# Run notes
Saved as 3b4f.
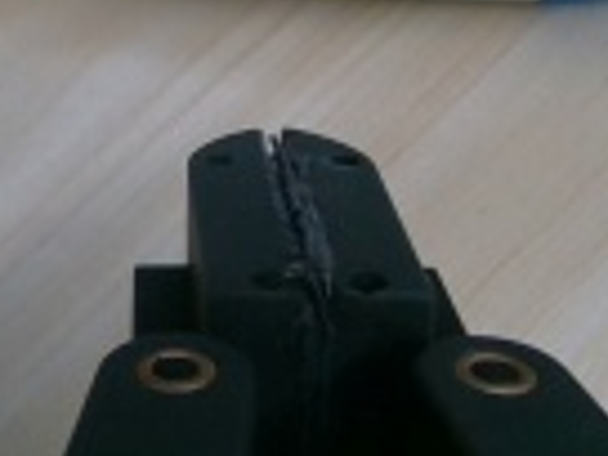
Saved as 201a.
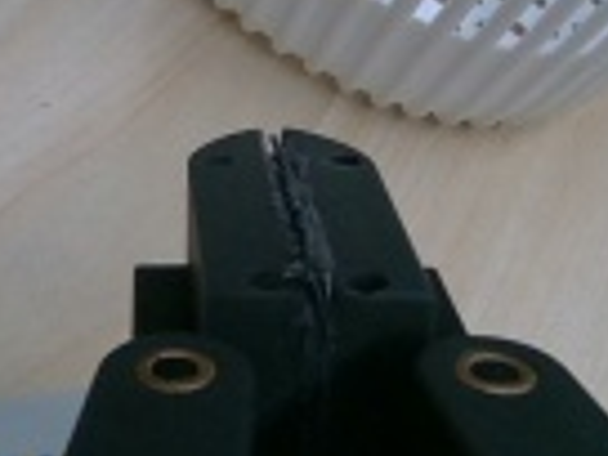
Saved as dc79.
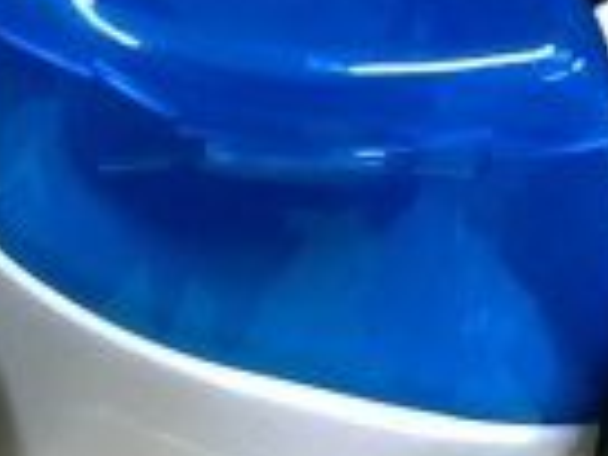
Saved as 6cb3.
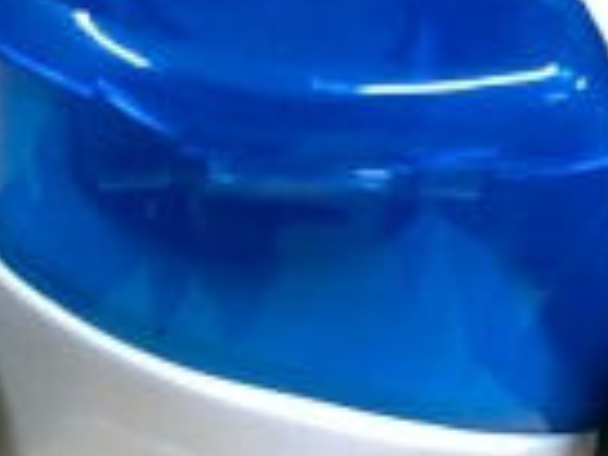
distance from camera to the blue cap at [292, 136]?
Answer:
2.5 inches.
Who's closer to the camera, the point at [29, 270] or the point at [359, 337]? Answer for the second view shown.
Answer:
The point at [359, 337].
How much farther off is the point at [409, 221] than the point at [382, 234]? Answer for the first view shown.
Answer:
3.2 inches.
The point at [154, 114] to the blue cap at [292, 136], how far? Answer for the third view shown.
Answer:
0.4 inches.
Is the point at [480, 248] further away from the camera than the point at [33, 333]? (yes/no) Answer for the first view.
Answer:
Yes.
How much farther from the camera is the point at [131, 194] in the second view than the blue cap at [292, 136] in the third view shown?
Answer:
4.3 inches.
